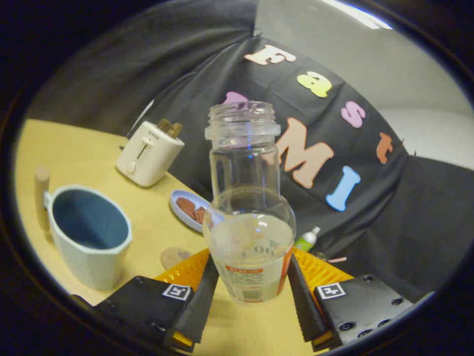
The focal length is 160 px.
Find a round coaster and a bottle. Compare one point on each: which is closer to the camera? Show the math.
Round coaster: at (174, 255), depth ≈ 20.6 cm
Bottle: at (249, 228), depth ≈ 8.6 cm
Compare the depths: 8.6 < 20.6
Closer to the camera: bottle
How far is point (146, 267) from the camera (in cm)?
14.6
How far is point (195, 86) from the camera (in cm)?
75.9
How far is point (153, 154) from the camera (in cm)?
31.9
